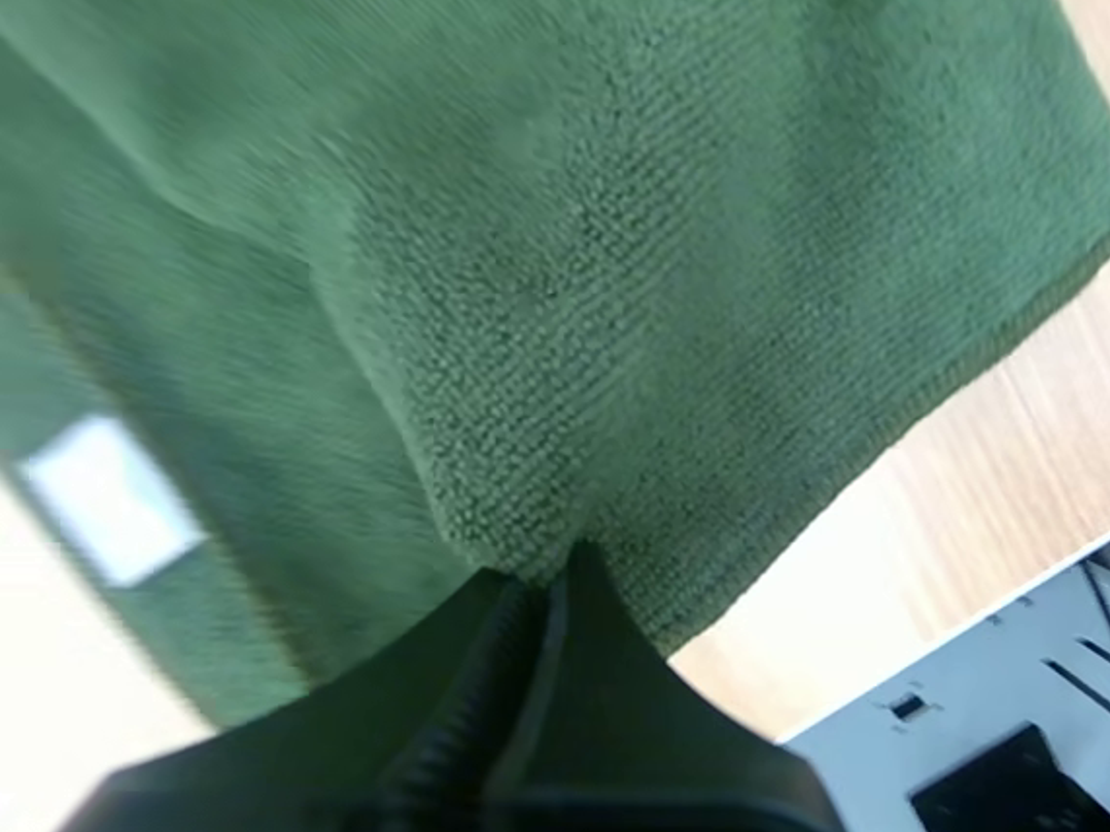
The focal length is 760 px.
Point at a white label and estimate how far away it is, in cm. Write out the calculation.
Position in the image: (107, 496)
Endpoints: (60, 434), (161, 568)
Apparent span = √((161 - 60)² + (568 - 434)²) = 168 px
Real span ≈ 3.7 cm
Depth = focal length × real span / apparent span = 760 × 3.7 / 168 = 16.7 cm
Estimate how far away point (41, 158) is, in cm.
16.0
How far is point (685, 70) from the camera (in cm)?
15.3
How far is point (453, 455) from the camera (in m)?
0.14
